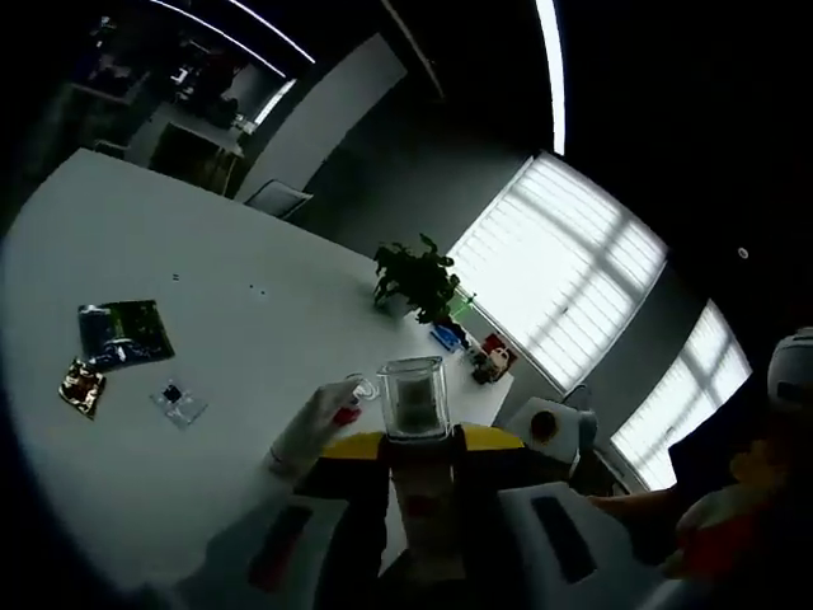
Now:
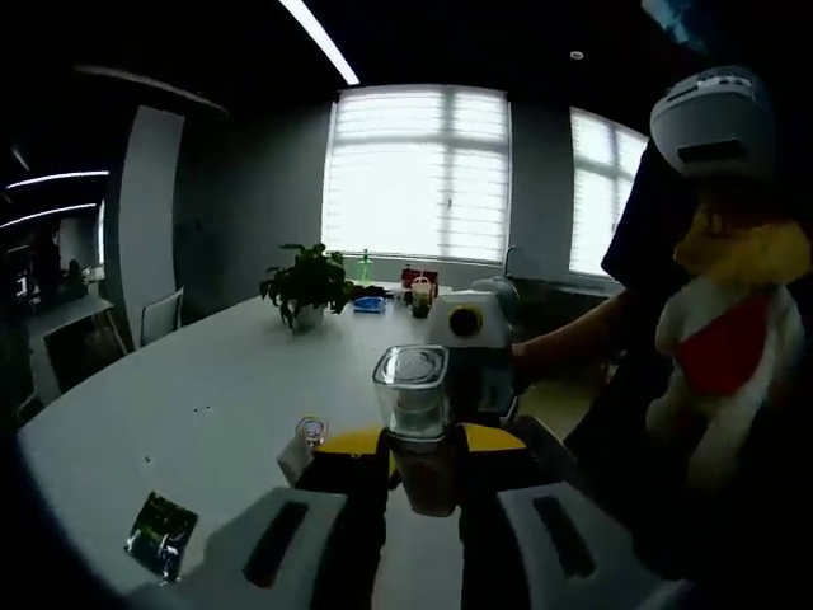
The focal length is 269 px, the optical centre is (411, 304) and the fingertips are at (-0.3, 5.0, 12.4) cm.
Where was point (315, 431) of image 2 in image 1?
[363, 392]
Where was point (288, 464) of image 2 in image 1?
[323, 397]
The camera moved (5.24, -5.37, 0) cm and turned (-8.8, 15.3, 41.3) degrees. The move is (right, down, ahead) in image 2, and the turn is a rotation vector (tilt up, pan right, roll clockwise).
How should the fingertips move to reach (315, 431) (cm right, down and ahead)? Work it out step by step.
In image 1: (363, 392)
Lens distortion: too large to triangulate
Depth by eye ≈ 28.6 cm
Right of the camera ≈ -11.7 cm
Down from the camera ≈ 15.5 cm
Offset = (right, down, depth) - fingertips = (-11.7, 15.5, 28.6) - (-0.3, 5.0, 12.4) = (-11.4, 10.5, 16.2) cm
Between the fingers? no
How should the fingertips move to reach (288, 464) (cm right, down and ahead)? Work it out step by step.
In image 1: (323, 397)
Lens distortion: too large to triangulate
Depth by eye ≈ 22.2 cm
Right of the camera ≈ -12.8 cm
Down from the camera ≈ 16.7 cm
Offset = (right, down, depth) - fingertips = (-12.8, 16.7, 22.2) - (-0.3, 5.0, 12.4) = (-12.5, 11.7, 9.8) cm
Between the fingers? no
